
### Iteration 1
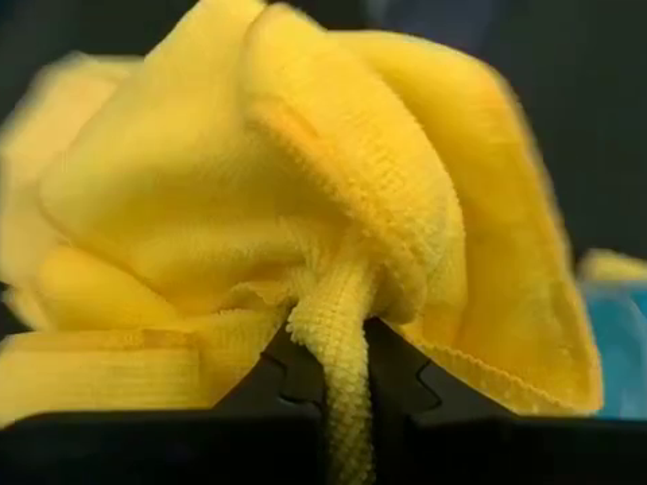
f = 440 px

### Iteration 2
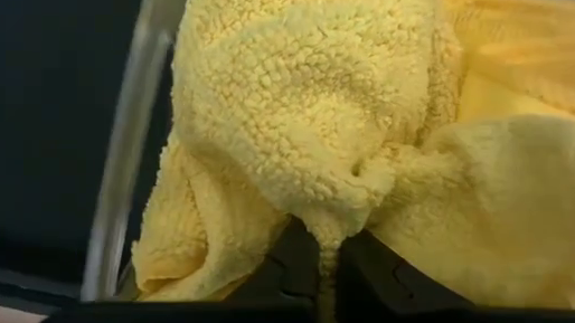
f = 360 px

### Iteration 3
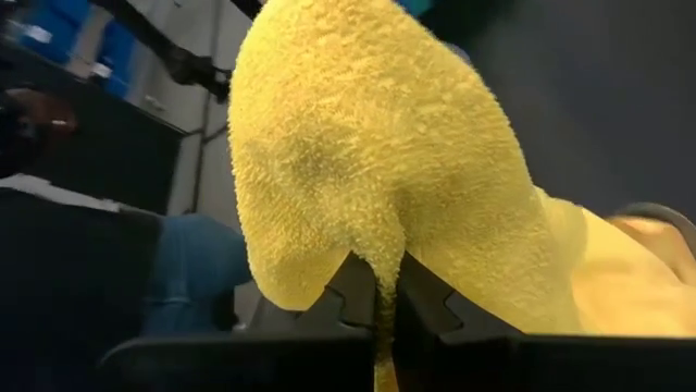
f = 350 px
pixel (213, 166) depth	2560 millimeters
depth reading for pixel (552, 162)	442 millimeters
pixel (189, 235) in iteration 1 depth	132 millimeters
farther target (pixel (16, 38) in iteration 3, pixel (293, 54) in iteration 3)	Pixel (16, 38) in iteration 3
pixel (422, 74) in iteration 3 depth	83 millimeters
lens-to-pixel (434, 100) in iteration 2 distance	104 millimeters
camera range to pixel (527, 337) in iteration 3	36 millimeters
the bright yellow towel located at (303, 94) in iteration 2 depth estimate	87 millimeters
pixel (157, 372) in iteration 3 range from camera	36 millimeters
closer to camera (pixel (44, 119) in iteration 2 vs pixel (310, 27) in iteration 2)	Pixel (310, 27) in iteration 2
